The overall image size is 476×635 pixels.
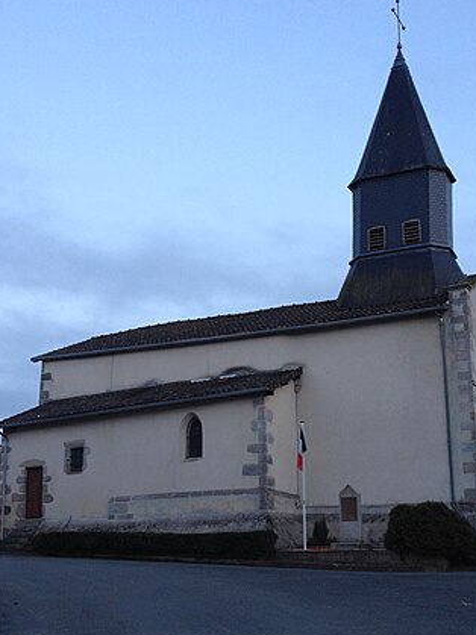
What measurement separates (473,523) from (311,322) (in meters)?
7.74

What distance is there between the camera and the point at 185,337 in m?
30.4

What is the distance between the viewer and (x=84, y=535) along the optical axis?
84.2 feet

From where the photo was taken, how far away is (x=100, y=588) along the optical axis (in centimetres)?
1439

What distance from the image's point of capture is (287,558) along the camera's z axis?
22.0 meters

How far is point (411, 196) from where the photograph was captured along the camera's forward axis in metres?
28.9

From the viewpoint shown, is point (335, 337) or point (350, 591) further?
point (335, 337)

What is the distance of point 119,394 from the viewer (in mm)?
29931

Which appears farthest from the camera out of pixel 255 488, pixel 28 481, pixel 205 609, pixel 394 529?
pixel 28 481

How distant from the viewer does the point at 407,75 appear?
32370 mm

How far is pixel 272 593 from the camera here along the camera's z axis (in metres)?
13.6

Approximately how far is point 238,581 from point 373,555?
5.58 meters

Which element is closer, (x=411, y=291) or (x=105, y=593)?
(x=105, y=593)

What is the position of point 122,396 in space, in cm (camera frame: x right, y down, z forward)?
(-367, 250, 2942)

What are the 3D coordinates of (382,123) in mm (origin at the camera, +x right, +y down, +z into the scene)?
(4851, -6494, 31024)

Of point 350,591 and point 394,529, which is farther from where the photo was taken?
point 394,529

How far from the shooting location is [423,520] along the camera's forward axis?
20.0m

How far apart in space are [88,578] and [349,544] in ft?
33.9

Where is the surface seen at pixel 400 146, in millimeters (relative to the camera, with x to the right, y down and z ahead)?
(5247, -5511, 29770)

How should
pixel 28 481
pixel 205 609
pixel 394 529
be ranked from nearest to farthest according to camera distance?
1. pixel 205 609
2. pixel 394 529
3. pixel 28 481

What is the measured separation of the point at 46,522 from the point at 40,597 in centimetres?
1577

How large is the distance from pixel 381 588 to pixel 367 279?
617 inches

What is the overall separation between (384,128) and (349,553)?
623 inches
